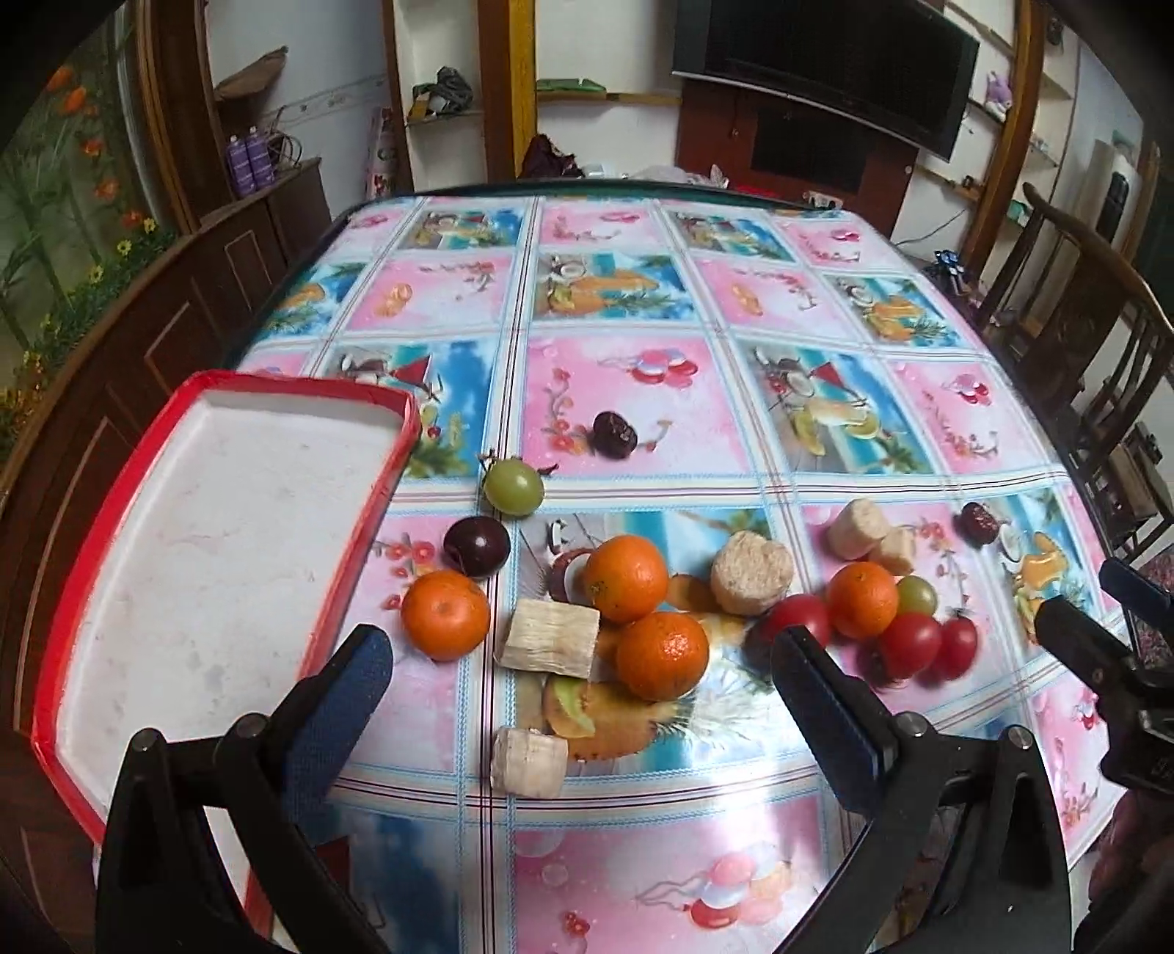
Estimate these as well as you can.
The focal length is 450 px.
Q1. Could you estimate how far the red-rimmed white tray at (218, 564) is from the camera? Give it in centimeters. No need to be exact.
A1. Approximately 18 cm.

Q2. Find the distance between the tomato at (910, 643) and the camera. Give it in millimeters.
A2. Approximately 152 mm.

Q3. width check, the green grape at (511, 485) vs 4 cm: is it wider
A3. No.

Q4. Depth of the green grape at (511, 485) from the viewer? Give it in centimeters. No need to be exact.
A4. Approximately 20 cm.

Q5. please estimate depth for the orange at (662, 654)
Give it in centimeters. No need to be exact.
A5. Approximately 15 cm.

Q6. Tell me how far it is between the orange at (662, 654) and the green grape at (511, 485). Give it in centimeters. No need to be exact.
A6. Approximately 10 cm.

